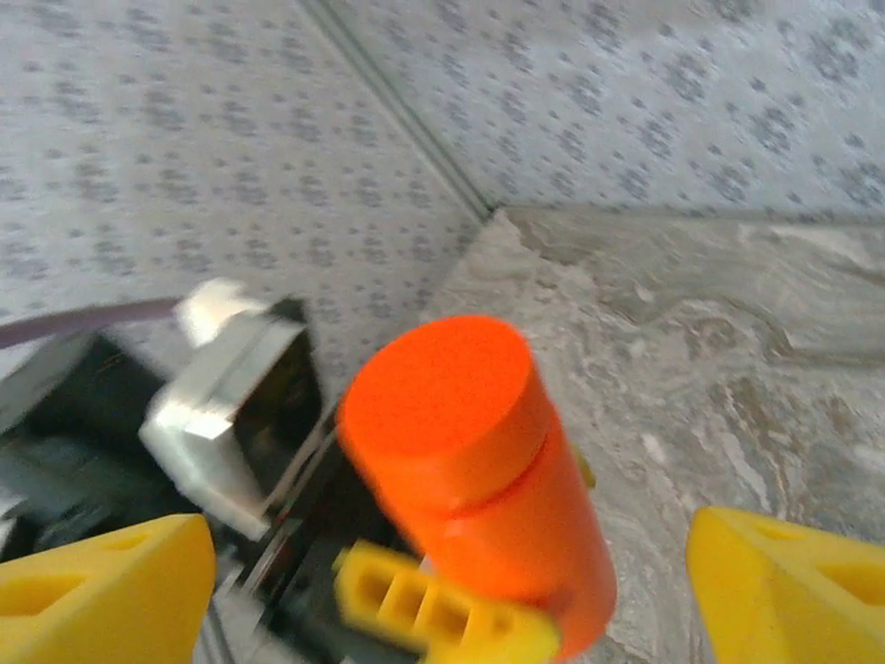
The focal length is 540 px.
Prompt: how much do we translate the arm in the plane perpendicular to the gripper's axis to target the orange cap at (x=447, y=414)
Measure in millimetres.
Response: left by 0 millimeters, up by 5 millimeters

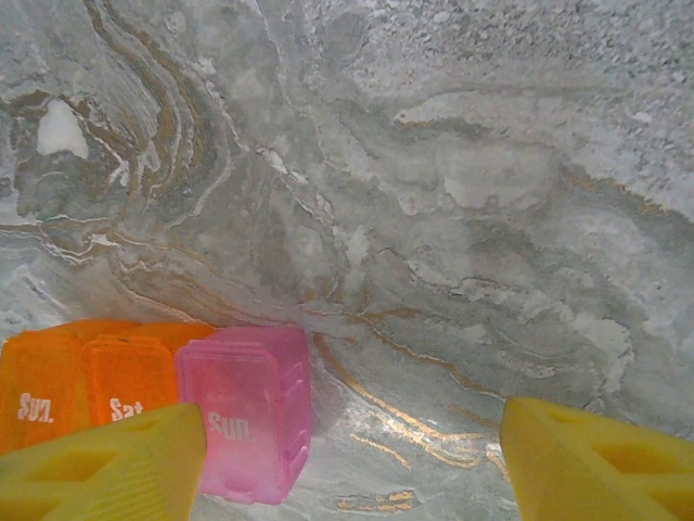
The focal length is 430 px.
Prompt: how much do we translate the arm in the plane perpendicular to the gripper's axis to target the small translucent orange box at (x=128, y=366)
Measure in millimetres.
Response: left by 57 millimeters, up by 2 millimeters

